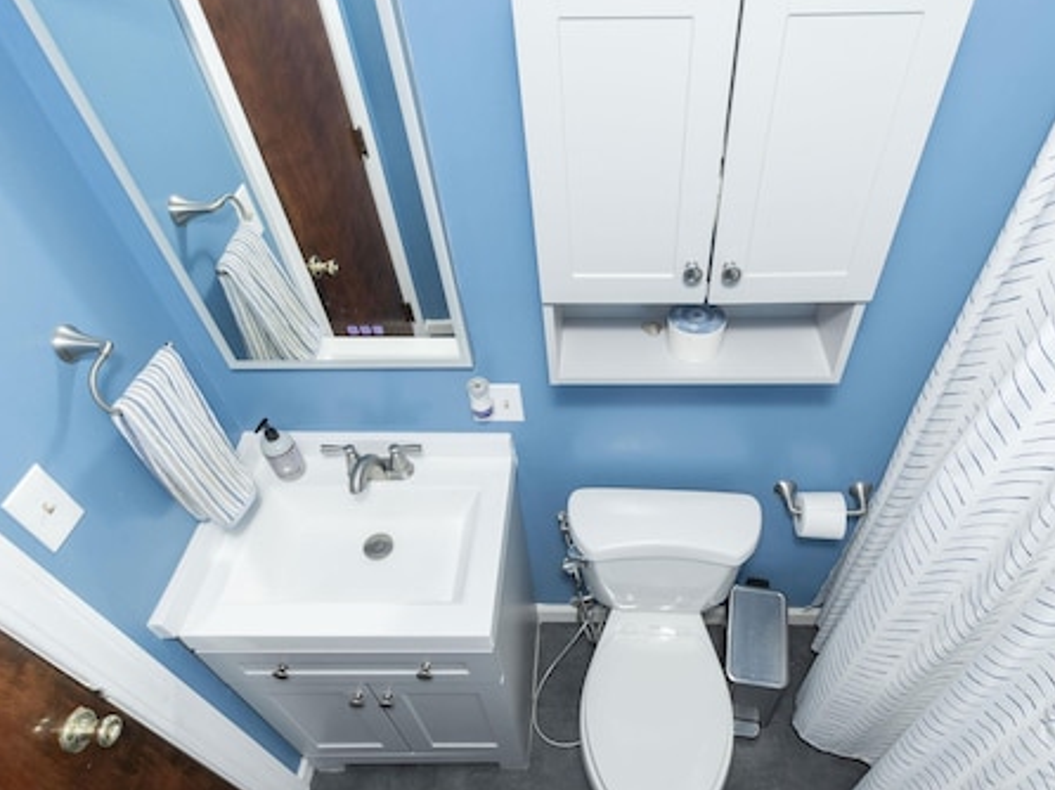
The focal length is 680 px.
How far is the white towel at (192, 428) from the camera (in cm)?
124.4
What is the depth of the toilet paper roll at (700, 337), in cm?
132.2
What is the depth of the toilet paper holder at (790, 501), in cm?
168.8
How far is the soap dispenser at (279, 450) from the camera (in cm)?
152.6
